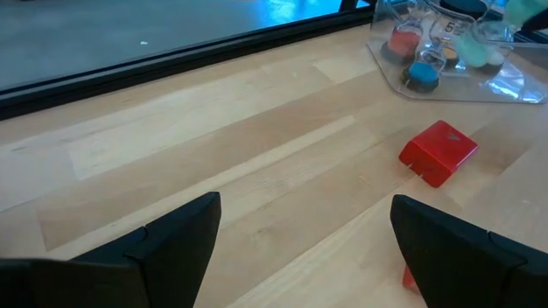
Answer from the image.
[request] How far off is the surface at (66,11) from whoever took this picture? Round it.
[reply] 1.95 m
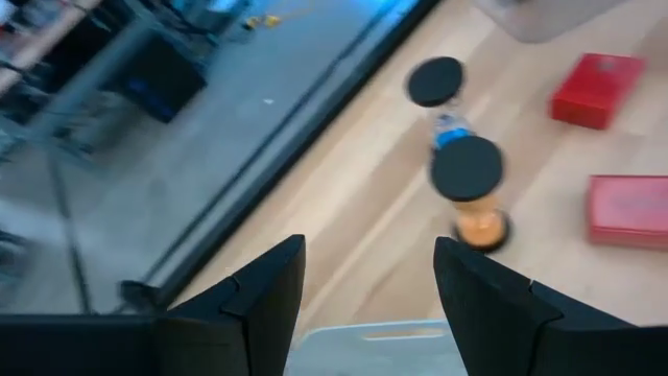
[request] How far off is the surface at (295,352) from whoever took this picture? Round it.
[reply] 0.22 m
